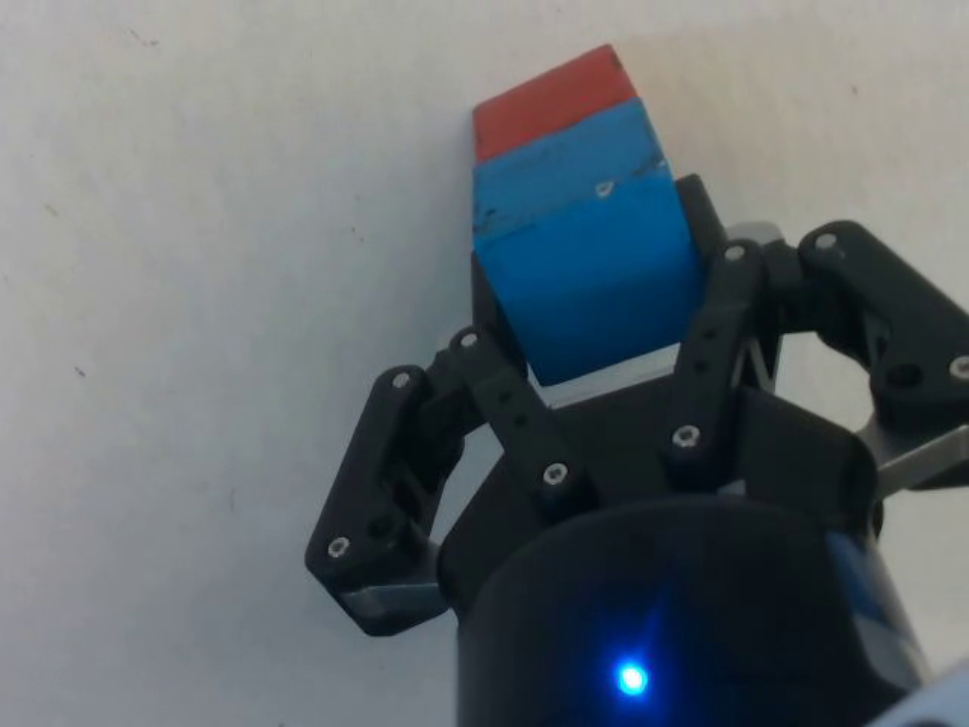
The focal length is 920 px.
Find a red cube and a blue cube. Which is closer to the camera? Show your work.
Red cube: at (548, 99), depth ≈ 27.5 cm
Blue cube: at (585, 244), depth ≈ 20.0 cm
Compare the depths: 20.0 < 27.5
Answer: blue cube
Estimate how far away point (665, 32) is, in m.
0.295
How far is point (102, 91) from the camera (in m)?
0.300
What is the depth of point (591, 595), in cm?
11.6
